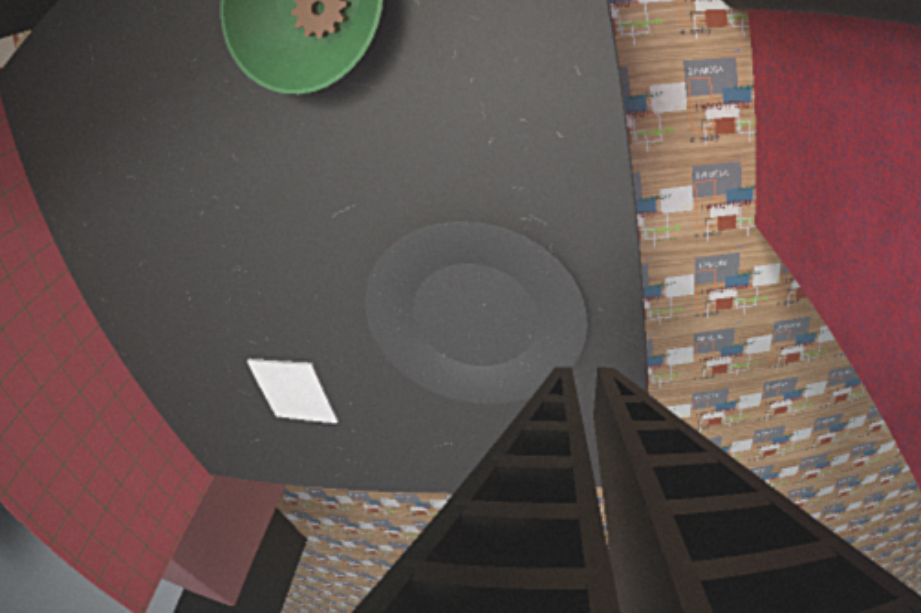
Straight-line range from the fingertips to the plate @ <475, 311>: 32 centimeters.
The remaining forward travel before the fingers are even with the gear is 23 centimeters.
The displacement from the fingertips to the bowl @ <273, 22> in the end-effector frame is 21 centimeters to the left, 16 centimeters up and 24 centimeters forward.
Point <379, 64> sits 30 centimeters from the gripper's fingertips.
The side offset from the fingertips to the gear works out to 16 centimeters to the left.
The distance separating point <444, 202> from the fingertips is 29 centimeters.
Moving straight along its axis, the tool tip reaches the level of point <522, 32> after 24 centimeters.
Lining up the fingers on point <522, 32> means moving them 2 centimeters to the left and 13 centimeters up.
